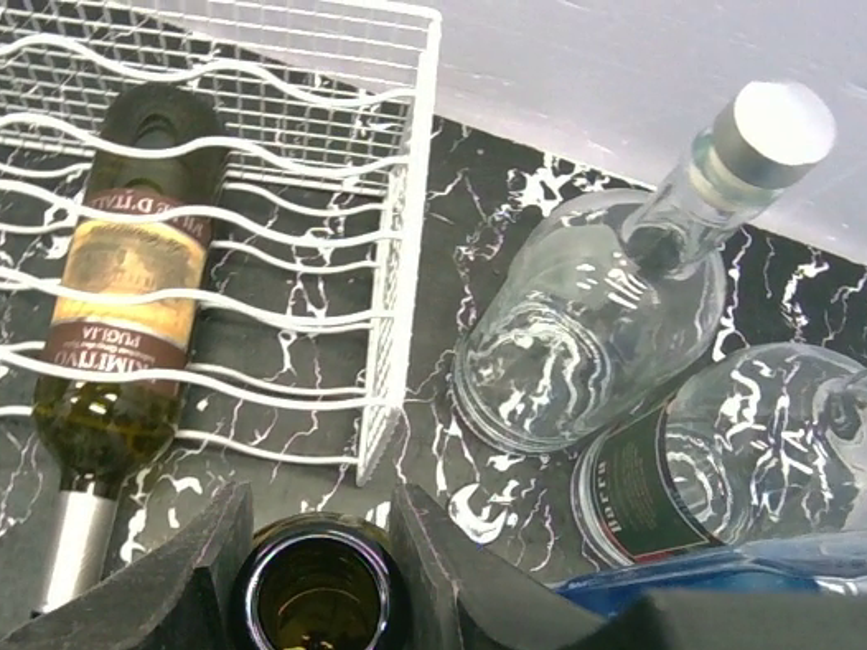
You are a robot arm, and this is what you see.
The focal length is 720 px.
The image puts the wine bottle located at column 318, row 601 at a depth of 5 inches.
